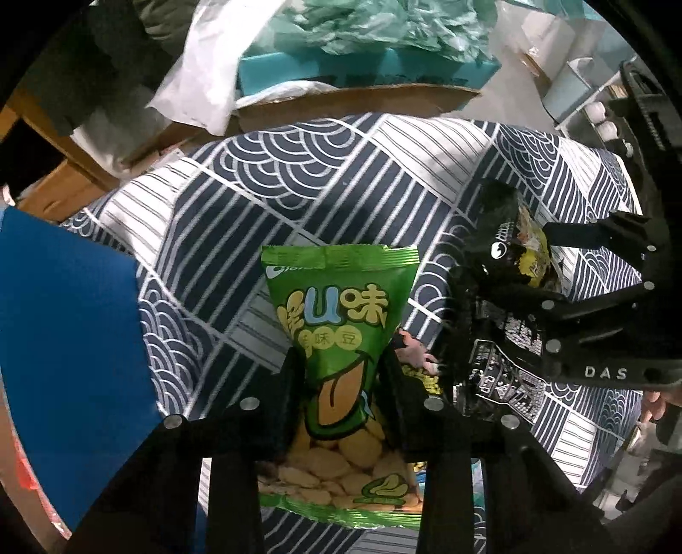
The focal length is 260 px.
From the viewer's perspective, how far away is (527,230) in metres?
0.124

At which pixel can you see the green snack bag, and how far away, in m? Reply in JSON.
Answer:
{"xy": [336, 315], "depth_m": 0.102}

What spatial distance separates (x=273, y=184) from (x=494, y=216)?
135 millimetres

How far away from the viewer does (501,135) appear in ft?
0.517

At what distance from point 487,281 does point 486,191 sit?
7.0 centimetres

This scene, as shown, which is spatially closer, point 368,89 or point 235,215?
point 235,215

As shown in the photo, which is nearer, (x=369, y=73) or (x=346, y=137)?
(x=346, y=137)

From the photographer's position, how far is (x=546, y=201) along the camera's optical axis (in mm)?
174

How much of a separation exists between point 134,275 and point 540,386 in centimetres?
27.9

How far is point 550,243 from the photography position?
155 millimetres

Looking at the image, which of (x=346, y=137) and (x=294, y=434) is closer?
(x=294, y=434)

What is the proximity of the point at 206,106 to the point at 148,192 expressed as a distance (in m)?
0.137

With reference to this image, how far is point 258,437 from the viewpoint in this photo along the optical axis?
67 millimetres

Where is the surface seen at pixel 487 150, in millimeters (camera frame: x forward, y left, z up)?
(159, -115, 106)

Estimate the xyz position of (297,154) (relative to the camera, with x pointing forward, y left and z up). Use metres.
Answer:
(0.141, 0.025, 0.079)

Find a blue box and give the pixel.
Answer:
[64,349]

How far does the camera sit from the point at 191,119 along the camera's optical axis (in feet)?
0.698

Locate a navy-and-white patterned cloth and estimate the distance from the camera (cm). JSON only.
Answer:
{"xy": [323, 179], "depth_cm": 14.5}

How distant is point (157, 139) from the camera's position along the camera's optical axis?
1.389ft

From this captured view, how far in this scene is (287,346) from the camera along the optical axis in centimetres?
13.5
